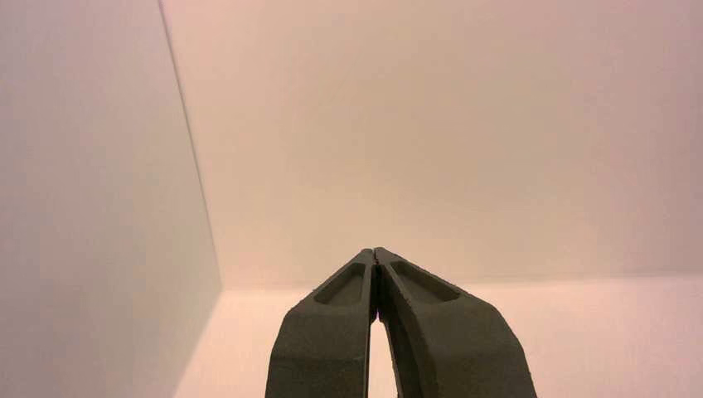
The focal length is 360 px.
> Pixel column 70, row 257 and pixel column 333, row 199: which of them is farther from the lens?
pixel column 333, row 199
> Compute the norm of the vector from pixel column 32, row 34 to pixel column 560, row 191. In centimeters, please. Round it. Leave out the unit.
68
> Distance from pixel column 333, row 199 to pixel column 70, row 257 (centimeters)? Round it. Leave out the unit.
35
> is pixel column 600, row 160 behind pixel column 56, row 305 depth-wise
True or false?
true
